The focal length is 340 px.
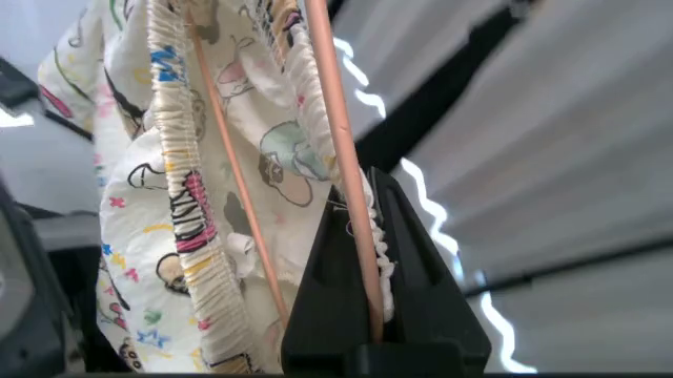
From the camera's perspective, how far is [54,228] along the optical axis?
2.334ft

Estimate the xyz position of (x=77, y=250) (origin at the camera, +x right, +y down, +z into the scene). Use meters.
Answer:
(-0.550, 0.128, 0.712)

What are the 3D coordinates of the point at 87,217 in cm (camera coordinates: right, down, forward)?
(-55.7, 6.2, 75.3)

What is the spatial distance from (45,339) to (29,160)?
95.7 centimetres

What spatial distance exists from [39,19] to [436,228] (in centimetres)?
161.9

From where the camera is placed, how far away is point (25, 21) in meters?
1.10

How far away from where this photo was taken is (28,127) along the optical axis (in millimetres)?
988

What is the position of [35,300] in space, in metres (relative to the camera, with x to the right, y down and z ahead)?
(-0.261, 0.096, 0.290)

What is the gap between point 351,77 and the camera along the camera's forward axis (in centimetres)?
162.9

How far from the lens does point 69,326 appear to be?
1.026ft

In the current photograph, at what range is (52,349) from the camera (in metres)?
0.28

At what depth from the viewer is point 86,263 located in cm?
71.1

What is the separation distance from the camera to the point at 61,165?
1.00 metres

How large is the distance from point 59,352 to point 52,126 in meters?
1.03

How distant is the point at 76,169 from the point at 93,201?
11.8 cm

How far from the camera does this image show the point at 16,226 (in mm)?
309
